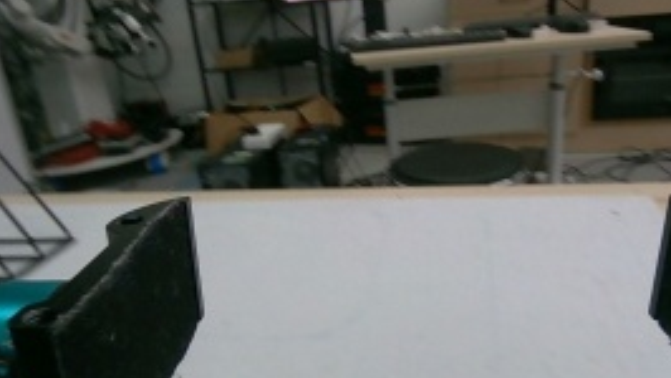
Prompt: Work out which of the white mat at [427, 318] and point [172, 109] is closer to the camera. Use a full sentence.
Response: Looking at the white mat at [427, 318] and point [172, 109], the camera sits closer to the white mat at [427, 318].

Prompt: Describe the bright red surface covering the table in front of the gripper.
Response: The surface covering the table is white, not red.

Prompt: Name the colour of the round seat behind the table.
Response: Black

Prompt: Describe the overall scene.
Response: A gripper's dark jaws frame a mostly empty, light-coloured tabletop. Behind it is a cluttered room with shelving, an open cardboard box, a desk holding equipment and cables on the floor. Part of a bicycle is visible at the upper left.

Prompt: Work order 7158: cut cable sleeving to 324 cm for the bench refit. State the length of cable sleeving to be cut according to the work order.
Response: The cable sleeving is to be cut to 324 cm.

